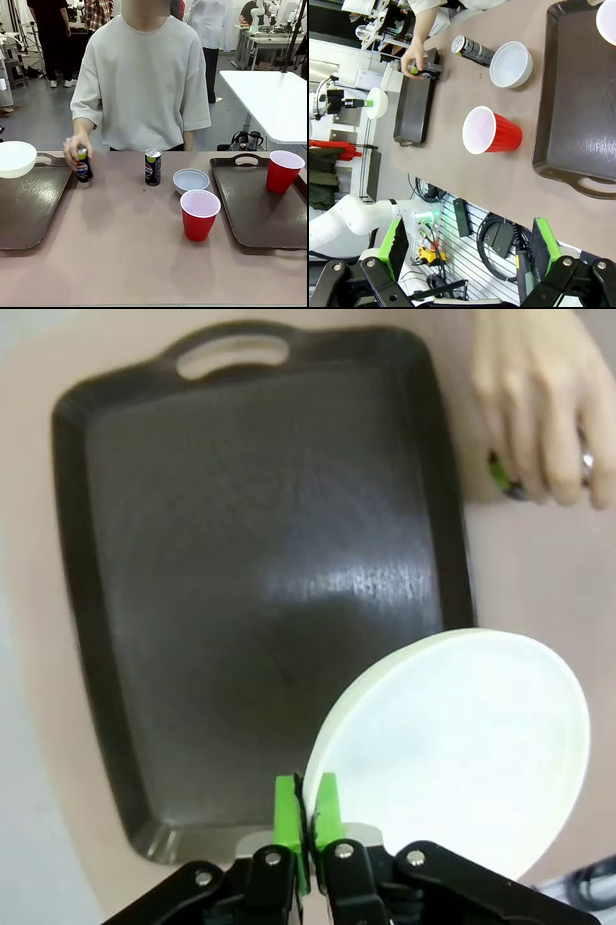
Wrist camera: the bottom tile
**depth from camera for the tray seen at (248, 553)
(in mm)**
around 331 mm

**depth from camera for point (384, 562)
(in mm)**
around 333 mm

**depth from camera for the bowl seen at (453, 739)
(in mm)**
around 151 mm

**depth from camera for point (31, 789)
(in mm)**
around 369 mm

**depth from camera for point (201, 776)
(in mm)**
around 348 mm

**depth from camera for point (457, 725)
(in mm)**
around 150 mm

